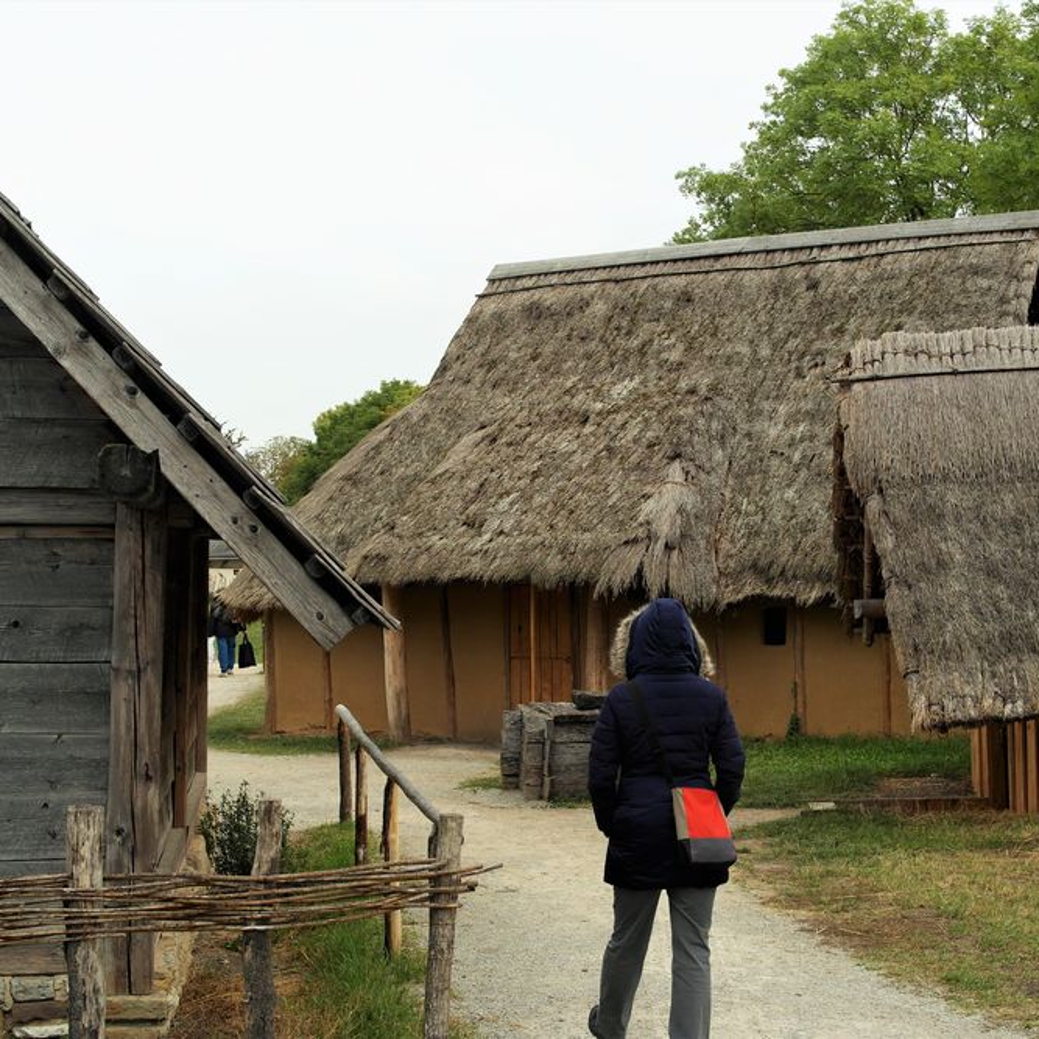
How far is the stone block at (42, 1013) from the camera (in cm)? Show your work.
Edges: (11, 1013), (67, 1010)
Physical size ≈ 22.4 cm
Size in the image = √((67 - 11)² + (1013 - 1010)²) = 56 px
Focal length ≈ 1640 px
Distance from the camera = focal length · physical size / size in the image = 1640 · 22.4 / 56 = 656.0 cm
